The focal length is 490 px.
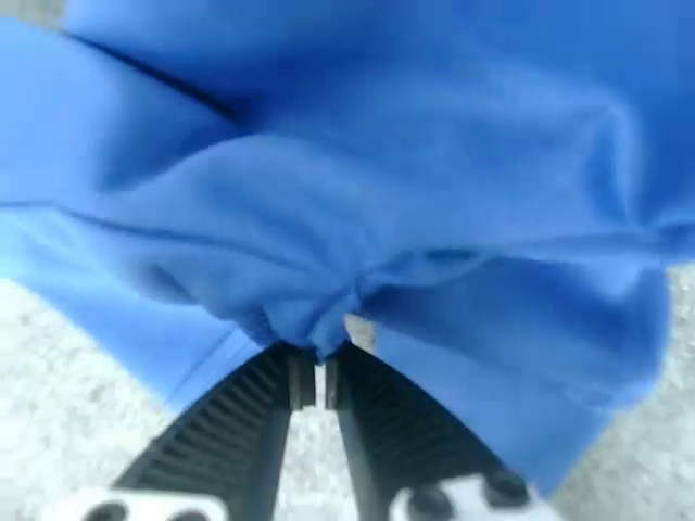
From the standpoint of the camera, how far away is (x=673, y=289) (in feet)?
0.479

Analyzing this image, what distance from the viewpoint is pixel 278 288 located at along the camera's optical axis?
12.7 cm

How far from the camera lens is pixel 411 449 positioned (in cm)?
8.6

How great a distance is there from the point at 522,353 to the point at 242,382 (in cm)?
8.0

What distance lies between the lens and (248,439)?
0.090 m

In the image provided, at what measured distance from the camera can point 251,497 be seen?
0.079 metres

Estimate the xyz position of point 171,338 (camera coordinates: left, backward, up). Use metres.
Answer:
(0.055, -0.155, -0.024)

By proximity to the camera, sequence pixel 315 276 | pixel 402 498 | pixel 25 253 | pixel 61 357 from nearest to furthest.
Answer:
1. pixel 402 498
2. pixel 315 276
3. pixel 25 253
4. pixel 61 357

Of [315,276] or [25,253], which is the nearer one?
[315,276]

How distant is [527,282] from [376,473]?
7.9cm

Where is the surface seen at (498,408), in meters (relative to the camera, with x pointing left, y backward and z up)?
(-0.047, -0.151, -0.045)

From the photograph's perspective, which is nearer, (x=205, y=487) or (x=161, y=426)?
(x=205, y=487)

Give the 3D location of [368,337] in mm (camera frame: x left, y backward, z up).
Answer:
(-7, -152, -23)

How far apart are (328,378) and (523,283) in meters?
0.063

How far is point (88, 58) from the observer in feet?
0.394

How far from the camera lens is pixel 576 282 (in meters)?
0.136

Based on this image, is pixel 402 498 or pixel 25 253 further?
pixel 25 253

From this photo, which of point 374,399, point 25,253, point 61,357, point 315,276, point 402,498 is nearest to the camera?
point 402,498

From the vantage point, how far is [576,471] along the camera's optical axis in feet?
0.537

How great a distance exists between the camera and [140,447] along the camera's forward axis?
0.177 m

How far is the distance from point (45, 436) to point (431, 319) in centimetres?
14.7

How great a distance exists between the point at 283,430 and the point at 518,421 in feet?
0.264
